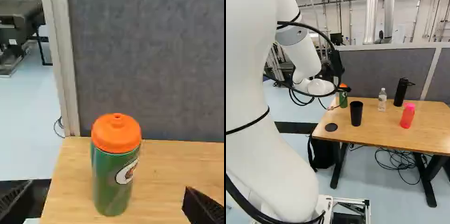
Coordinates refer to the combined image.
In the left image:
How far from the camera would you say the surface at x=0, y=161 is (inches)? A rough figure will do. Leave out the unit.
54
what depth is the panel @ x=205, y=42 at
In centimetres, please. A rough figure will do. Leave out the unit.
43
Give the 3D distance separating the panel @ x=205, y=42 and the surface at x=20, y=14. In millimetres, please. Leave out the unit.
2337
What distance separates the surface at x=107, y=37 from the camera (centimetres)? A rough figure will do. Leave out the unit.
42
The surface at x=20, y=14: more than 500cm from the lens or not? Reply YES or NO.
NO
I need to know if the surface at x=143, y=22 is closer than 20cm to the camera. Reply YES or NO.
NO
